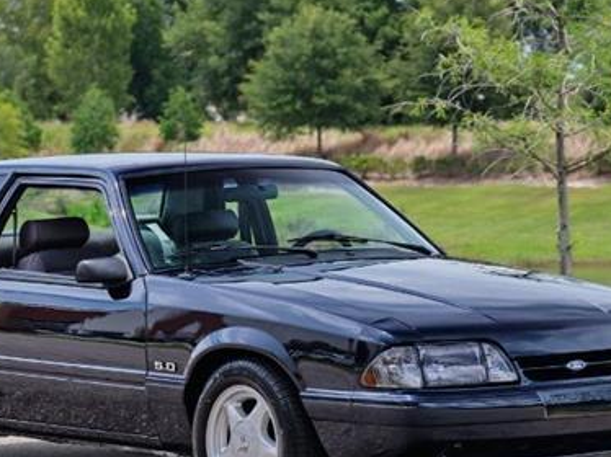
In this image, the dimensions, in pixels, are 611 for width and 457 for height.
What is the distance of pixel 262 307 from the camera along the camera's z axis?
8705mm

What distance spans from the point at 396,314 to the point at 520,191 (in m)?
62.7

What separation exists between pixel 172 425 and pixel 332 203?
5.33 feet

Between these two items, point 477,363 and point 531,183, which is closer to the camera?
point 477,363

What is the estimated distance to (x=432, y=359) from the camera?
829cm

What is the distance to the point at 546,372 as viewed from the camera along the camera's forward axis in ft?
27.8

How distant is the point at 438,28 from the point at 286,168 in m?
8.57

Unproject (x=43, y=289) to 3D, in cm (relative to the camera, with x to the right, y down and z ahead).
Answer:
(-120, 28, 970)

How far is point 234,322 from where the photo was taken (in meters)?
8.75

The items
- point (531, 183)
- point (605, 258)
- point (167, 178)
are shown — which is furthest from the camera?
point (531, 183)

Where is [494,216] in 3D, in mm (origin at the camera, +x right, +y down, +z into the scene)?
(5839, -377, 66373)

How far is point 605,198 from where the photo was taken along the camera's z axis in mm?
66182

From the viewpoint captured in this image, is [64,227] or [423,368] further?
[64,227]

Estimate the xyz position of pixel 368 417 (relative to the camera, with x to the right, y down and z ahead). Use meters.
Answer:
(0.24, 0.73, 8.26)

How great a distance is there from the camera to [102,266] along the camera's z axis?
928 centimetres

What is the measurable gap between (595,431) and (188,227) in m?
2.16

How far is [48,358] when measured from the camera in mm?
9574

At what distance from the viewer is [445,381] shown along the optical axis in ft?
27.2

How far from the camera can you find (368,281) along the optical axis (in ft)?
29.4

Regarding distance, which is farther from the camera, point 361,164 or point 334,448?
point 361,164

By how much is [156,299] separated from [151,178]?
82cm

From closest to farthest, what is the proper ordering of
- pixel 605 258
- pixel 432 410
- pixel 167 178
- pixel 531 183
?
pixel 432 410, pixel 167 178, pixel 605 258, pixel 531 183

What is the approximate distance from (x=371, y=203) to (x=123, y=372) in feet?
5.68
